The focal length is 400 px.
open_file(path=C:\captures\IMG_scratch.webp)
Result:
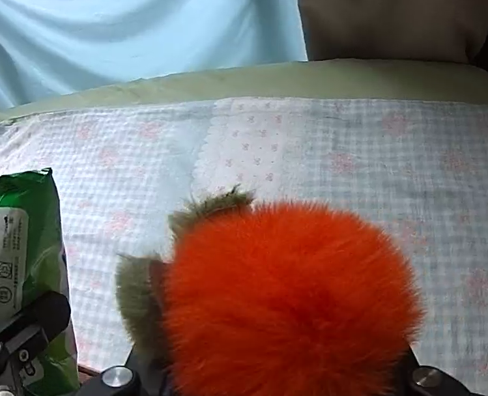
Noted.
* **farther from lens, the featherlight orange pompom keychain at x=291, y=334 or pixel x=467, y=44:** pixel x=467, y=44
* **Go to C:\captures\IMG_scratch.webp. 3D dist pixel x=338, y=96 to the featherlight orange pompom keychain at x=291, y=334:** 652 mm
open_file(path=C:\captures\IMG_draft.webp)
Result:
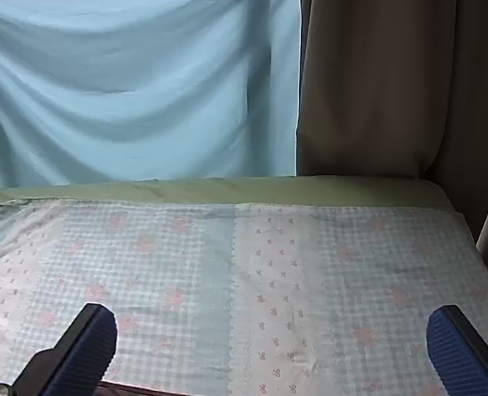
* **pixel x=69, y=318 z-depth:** 706 mm
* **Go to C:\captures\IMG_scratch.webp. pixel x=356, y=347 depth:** 73 mm
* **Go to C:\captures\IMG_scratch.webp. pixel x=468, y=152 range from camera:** 533 mm
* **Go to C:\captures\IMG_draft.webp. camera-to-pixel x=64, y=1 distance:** 960 mm
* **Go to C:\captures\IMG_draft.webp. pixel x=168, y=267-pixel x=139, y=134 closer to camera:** pixel x=168, y=267
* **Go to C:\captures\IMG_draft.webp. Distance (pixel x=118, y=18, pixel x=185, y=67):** 243 mm
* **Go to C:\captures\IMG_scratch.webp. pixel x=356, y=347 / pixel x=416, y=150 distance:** 552 mm
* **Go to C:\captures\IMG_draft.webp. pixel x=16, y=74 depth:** 1088 mm
